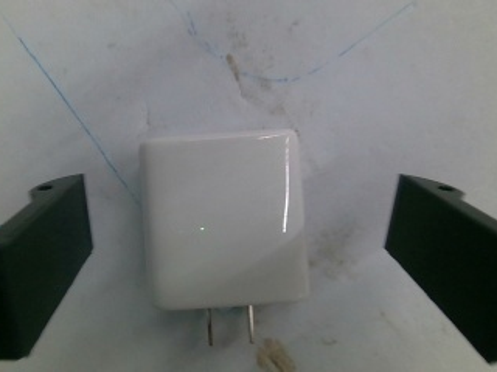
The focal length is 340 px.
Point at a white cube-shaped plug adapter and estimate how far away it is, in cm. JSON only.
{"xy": [222, 179], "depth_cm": 9.4}
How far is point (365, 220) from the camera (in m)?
0.119
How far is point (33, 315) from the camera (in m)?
0.071
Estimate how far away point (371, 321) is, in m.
0.118
